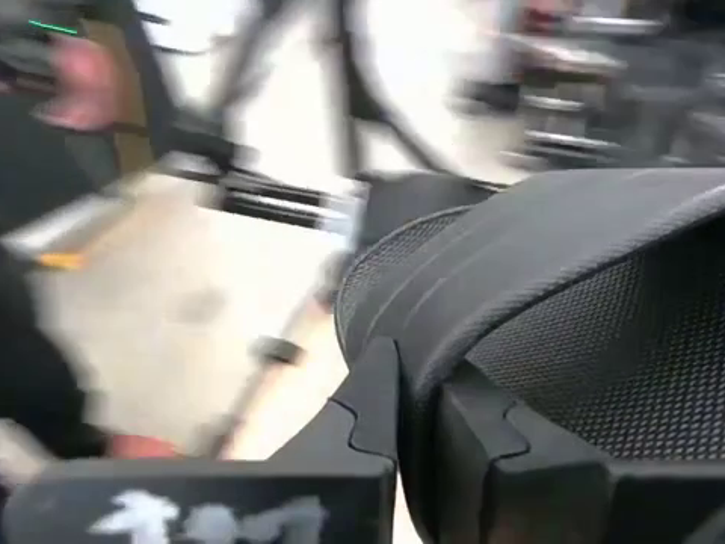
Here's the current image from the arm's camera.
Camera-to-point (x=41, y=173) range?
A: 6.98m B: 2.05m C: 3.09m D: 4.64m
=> B
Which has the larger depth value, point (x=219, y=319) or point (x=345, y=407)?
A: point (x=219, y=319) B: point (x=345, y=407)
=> A
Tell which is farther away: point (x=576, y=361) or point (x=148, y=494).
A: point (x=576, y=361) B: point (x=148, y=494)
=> A
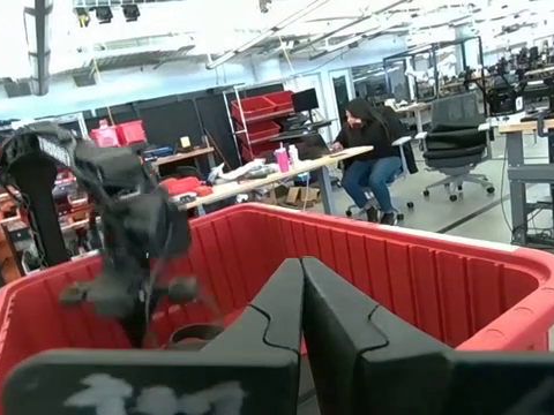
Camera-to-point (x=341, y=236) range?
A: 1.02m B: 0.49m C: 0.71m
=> B
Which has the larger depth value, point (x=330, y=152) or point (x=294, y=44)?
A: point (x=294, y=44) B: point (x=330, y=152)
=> A
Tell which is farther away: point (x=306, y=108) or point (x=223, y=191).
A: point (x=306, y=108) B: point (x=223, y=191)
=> A
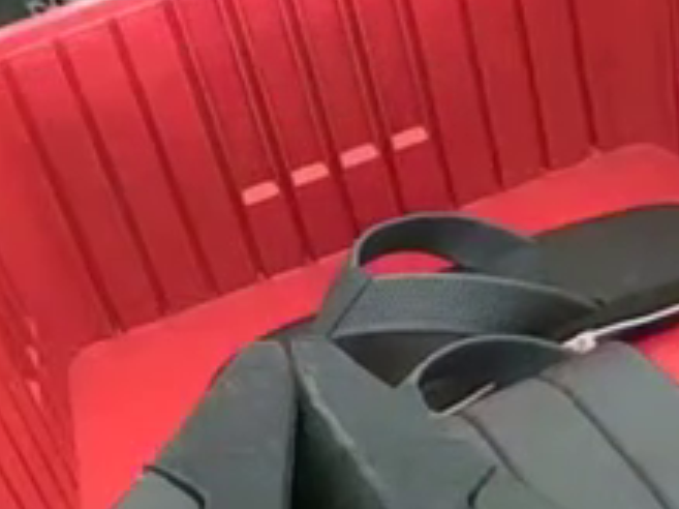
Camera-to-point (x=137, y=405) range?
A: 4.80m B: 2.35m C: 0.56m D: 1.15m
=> C
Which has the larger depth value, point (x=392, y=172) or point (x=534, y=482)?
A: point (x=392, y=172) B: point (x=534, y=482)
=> A
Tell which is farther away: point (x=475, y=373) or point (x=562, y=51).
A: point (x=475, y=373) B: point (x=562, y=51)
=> B
